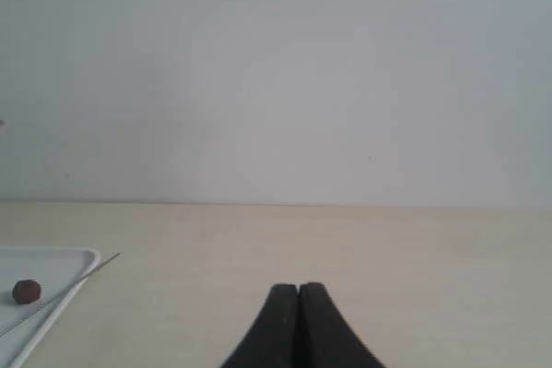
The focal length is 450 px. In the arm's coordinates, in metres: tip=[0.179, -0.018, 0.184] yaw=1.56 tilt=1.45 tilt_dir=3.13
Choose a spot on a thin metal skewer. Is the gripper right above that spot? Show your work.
Thin metal skewer: pixel (25, 316)
Spot straight below the gripper: below the picture
Gap right in the picture ≈ -0.252 m
Gap up in the picture ≈ 0.244 m
Picture right, in the arm's axes = (cos(yaw), sin(yaw)) = (cos(1.56), sin(1.56)) = (0.011, 1.000)
Picture up, in the arm's axes = (-sin(yaw), cos(yaw)) = (-1.000, 0.011)
Move = gap right * picture right + gap up * picture up = -0.252 * (0.011, 1.000) + 0.244 * (-1.000, 0.011) = (-0.247, -0.249) m
Target = tip + move = (0.179, -0.018) + (-0.247, -0.249) = (-0.068, -0.267) m
Distance to move = sqrt((-0.247)^2 + (-0.249)^2) = 0.351 m
Lined up (within 0.02 m)? 0.351 >= 0.02, so no
